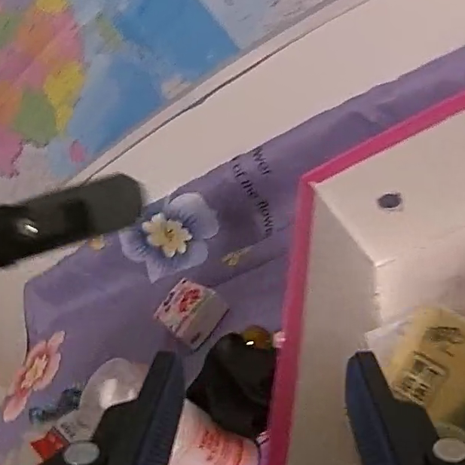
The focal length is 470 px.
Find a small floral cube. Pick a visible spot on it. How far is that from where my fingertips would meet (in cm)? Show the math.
Where the fingertips would meet: at (267, 376), depth ≈ 12.9 cm
Small floral cube: at (188, 311), depth ≈ 42.0 cm
Ahead = object depth − fingertip depth = 42.0 − 12.9 = 29.1 cm
Right of the fingertips ≈ -6.9 cm
Down from the fingertips ≈ 2.1 cm
Total distance = √(ahead² + right² + down²) = √(29.1² + (-6.9)² + 2.1²) = 30.0 cm
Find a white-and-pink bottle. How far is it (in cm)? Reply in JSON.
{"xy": [216, 452], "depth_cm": 25.9}
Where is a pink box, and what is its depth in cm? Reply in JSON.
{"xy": [295, 304], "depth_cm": 22.1}
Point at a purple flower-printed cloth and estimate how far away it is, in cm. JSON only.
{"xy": [397, 105], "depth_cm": 39.9}
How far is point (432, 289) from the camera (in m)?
0.292
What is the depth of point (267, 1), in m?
0.386
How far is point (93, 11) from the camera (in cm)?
42.2
